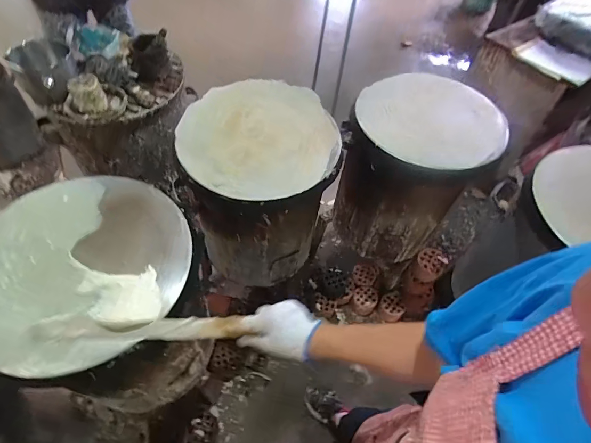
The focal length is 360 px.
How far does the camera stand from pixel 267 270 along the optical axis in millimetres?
1087

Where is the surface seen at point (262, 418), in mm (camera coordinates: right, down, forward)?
(-113, 668, 1208)

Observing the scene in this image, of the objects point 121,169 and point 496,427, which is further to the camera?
point 121,169

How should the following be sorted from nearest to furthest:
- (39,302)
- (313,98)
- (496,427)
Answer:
1. (496,427)
2. (39,302)
3. (313,98)

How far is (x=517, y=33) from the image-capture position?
4.886ft

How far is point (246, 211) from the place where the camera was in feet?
2.586

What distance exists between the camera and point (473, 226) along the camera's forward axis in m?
1.743

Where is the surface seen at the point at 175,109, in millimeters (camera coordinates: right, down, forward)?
(-350, -327, 1036)

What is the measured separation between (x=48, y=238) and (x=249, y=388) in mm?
884

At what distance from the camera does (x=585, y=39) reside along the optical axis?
143.7cm

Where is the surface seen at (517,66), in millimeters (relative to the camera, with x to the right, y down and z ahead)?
(887, -623, 1439)

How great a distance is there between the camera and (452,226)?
1.756 m

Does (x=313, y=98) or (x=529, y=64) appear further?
(x=529, y=64)

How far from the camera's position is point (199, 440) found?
1109 millimetres

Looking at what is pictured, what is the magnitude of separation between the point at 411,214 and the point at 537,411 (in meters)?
0.830

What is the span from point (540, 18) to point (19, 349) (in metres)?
2.030

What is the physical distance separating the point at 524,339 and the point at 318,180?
58.8 cm

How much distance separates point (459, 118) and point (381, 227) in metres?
0.387

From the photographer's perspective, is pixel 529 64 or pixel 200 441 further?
pixel 529 64

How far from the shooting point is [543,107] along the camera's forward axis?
1486 mm

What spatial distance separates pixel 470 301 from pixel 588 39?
165.5cm

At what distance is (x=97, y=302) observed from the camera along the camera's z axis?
59.8 cm

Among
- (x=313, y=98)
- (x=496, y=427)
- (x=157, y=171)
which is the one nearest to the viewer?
(x=496, y=427)
